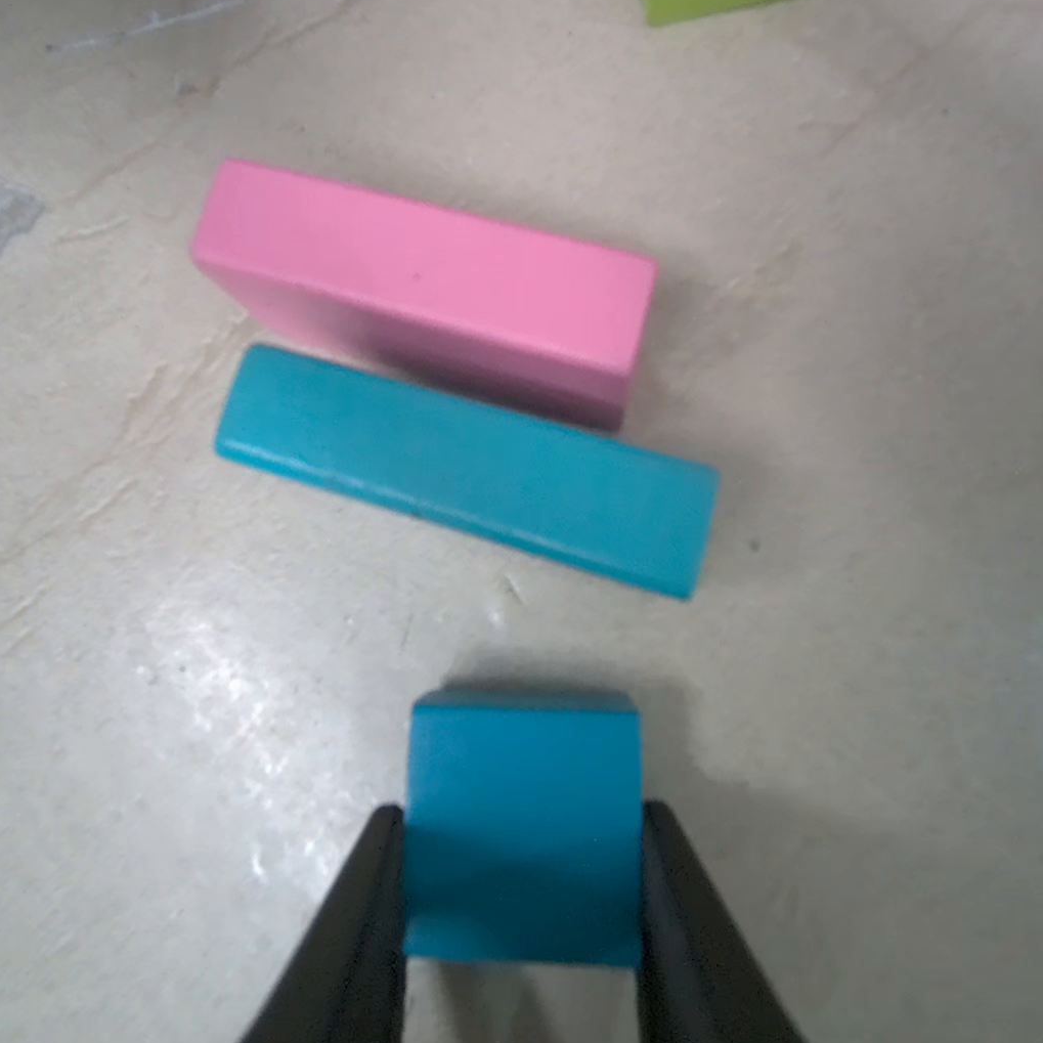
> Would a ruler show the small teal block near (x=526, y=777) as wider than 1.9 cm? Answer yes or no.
Yes.
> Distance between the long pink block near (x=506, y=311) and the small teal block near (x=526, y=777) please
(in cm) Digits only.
5.5
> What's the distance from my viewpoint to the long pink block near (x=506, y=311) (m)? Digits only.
0.087
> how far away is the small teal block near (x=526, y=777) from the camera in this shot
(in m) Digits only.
0.088
